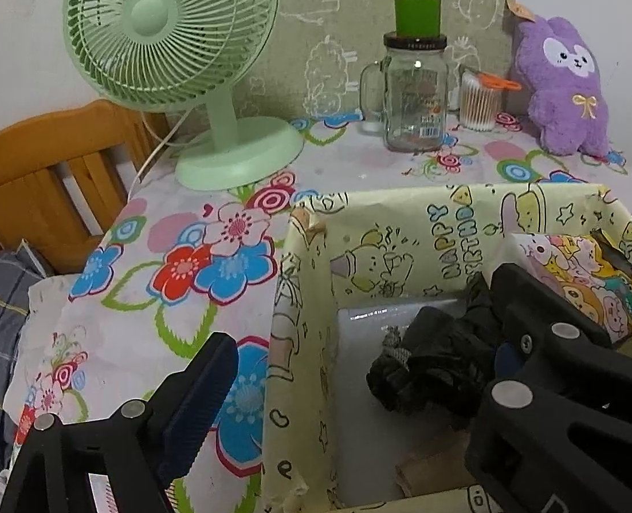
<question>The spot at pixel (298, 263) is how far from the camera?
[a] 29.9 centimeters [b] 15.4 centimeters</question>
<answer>[b] 15.4 centimeters</answer>
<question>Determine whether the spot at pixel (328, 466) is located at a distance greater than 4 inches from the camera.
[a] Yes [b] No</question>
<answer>[a] Yes</answer>
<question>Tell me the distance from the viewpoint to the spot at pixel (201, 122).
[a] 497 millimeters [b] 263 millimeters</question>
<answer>[a] 497 millimeters</answer>
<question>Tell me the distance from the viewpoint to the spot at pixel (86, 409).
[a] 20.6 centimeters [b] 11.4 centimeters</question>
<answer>[a] 20.6 centimeters</answer>
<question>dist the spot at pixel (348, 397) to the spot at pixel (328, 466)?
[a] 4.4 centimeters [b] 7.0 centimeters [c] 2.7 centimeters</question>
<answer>[b] 7.0 centimeters</answer>
